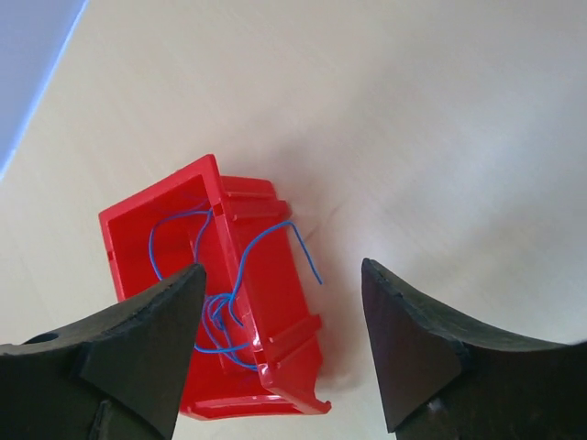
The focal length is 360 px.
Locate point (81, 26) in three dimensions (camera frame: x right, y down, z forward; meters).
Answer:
(-0.244, -0.224, 0.407)

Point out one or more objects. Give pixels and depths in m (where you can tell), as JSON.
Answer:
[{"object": "thin blue cable", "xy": [220, 307]}, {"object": "glossy red plastic bin", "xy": [280, 294], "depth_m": 0.240}]

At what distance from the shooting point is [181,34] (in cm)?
33.1

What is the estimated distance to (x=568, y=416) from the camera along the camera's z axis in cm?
4.1

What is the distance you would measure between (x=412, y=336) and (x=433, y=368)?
0.042 feet

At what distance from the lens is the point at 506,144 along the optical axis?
206mm

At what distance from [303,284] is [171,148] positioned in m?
0.182

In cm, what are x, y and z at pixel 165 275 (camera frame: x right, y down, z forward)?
(-10.4, 4.2, 28.9)

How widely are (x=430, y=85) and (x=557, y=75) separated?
2.58 inches

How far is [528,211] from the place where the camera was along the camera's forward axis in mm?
202

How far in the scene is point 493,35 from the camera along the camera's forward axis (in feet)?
0.680

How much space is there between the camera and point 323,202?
0.870ft

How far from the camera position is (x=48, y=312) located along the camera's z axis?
46.4 cm

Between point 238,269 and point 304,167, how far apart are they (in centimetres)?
10.1

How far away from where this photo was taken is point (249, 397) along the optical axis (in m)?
0.244

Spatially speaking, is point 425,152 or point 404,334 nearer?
point 404,334

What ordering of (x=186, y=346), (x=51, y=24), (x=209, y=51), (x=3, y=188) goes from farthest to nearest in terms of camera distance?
(x=3, y=188)
(x=51, y=24)
(x=209, y=51)
(x=186, y=346)

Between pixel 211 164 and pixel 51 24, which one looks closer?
pixel 211 164
